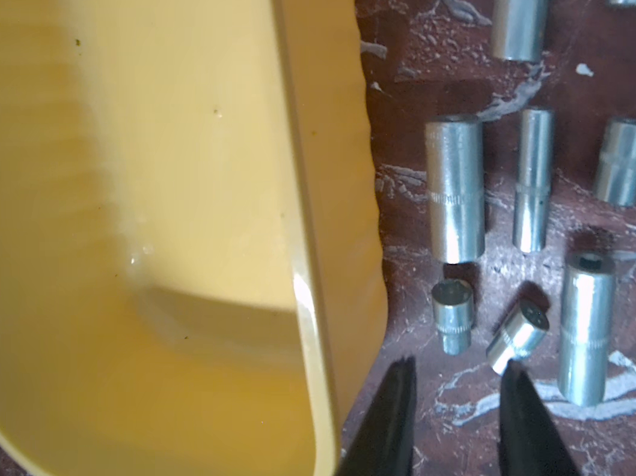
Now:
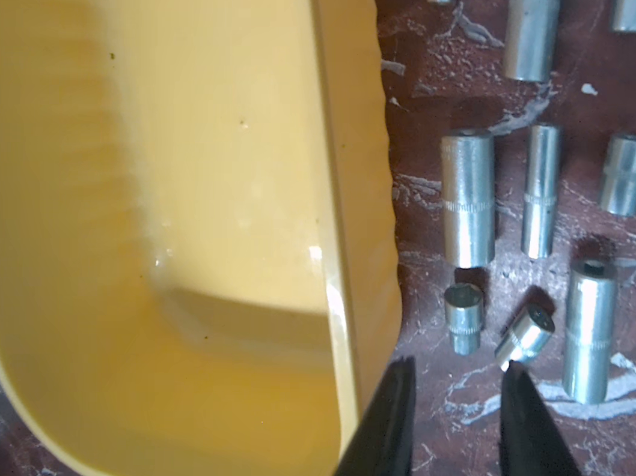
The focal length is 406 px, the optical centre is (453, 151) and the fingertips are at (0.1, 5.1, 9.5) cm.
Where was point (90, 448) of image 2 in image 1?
[61, 459]
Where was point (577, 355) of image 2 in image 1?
[573, 354]
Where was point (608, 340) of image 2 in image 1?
[605, 337]
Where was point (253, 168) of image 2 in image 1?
[229, 159]
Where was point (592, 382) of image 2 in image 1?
[589, 381]
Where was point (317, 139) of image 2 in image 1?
[281, 124]
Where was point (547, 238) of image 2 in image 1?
[541, 230]
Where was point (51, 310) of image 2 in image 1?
[16, 313]
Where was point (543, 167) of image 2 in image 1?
[535, 155]
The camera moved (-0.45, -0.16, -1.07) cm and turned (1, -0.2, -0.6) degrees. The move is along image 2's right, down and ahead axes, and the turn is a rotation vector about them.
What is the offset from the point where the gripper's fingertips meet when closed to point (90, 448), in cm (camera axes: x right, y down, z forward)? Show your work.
Match in image 1: (61, 459)
Lens distortion: small
Without the rotation = (61, 459) rotated by (-1, 0.2, 0.6) degrees = (55, 465)
Parallax in x = 55 - 90 = -35 px
Pixels from centre = 55 - 453 = -398 px
Depth = (focal length · move right - pixels from centre · move ahead) / parallax = (406 · (-0.45) - (-398) · (-1.07)) / (-35) = (-182.7 - 425.86) / (-35) = -608.56 / (-35) = 17.4 cm
Right of the camera ≈ -15.6 cm
Down from the camera ≈ 12.0 cm
Offset = (right, down, depth) - fingertips = (-15.6, 12.0, 17.4) - (0.1, 5.1, 9.5) = (-15.7, 6.9, 7.9) cm
Between the fingers? no
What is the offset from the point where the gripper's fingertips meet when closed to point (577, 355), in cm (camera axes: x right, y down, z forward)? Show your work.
Match in image 1: (573, 354)
Lens distortion: small
Without the rotation = (573, 354) rotated by (-1, 0.2, 0.6) degrees = (573, 364)
Parallax in y = 364 - 355 = 9 px, too small to triangulate
Depth ≈ 15.2 cm
Right of the camera ≈ 4.7 cm
Down from the camera ≈ 7.2 cm
Offset = (right, down, depth) - fingertips = (4.7, 7.2, 15.2) - (0.1, 5.1, 9.5) = (4.6, 2.1, 5.7) cm
Between the fingers? no
